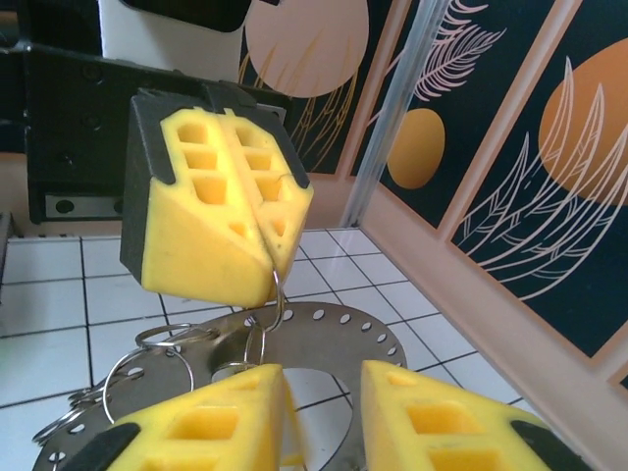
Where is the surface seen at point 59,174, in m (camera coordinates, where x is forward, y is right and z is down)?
(0.134, -0.089, -0.023)

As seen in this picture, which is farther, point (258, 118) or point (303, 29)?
point (303, 29)

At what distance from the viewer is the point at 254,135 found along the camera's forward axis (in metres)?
0.13

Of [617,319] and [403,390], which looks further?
[617,319]

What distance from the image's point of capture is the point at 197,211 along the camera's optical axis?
98 mm

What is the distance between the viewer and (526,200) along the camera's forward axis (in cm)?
65.5

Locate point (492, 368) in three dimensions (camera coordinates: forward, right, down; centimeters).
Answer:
(67.0, 31.0, 22.4)

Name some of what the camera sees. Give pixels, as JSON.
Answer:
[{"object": "keyring", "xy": [281, 299]}]

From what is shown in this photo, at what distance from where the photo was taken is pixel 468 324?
75.3 centimetres

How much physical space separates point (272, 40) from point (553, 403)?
2.570ft

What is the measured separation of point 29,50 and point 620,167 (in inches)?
26.52

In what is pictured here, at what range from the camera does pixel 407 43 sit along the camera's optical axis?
81.9 centimetres

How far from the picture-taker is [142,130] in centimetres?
10.8

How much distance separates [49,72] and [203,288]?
80mm

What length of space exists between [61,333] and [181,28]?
1.621 feet

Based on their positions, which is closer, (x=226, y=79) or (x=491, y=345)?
(x=226, y=79)

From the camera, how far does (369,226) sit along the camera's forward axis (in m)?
1.01

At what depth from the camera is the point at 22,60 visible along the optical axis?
0.373ft
